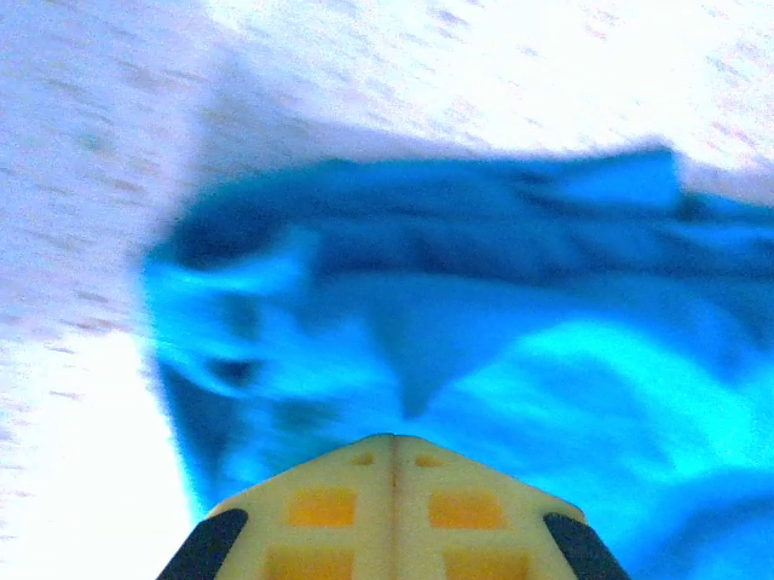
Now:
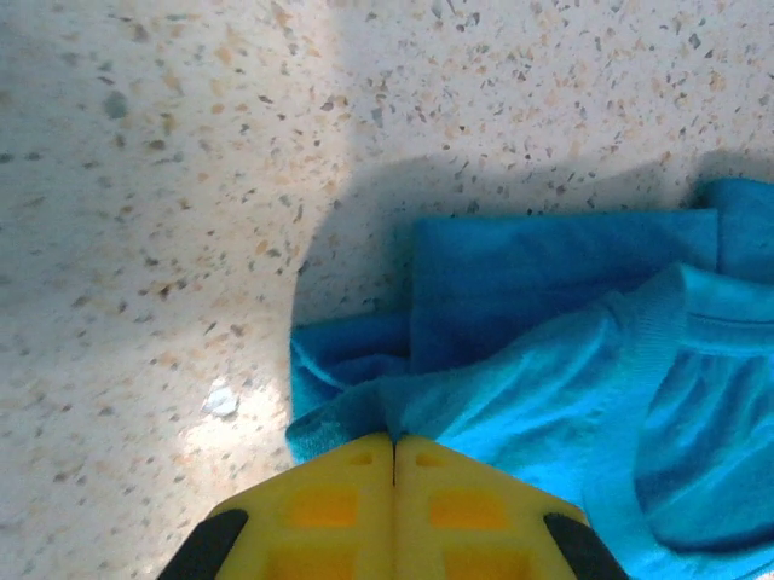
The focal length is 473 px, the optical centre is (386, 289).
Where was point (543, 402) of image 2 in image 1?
hidden
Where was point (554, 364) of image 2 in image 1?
hidden
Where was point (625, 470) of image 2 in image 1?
out of view
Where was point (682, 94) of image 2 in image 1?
hidden
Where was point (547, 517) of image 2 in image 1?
on the gripper
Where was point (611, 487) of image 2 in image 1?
out of view
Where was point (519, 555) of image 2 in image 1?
on the gripper
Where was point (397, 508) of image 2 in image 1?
on the gripper
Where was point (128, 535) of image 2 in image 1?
out of view
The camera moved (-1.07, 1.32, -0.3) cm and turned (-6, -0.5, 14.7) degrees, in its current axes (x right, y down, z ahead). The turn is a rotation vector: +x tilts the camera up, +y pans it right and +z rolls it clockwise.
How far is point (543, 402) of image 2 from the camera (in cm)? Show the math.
Same point in image 1: hidden, so can't triangulate
Depth ≈ 11.0 cm
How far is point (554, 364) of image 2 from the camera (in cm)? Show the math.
Same point in image 1: hidden, so can't triangulate
Depth ≈ 10.7 cm
